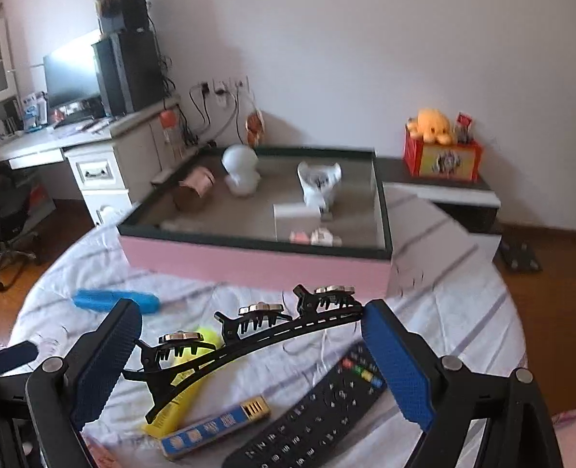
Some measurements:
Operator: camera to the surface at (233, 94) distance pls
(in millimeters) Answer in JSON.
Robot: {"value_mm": 1269}
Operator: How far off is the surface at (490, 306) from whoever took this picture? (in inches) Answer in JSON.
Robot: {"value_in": 9.4}
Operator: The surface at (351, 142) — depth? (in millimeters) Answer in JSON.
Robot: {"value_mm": 1329}
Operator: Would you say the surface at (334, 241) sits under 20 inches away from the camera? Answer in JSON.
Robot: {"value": true}
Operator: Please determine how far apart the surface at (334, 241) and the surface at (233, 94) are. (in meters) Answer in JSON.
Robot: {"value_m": 1.211}
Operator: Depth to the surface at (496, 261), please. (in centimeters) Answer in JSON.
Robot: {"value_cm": 125.8}
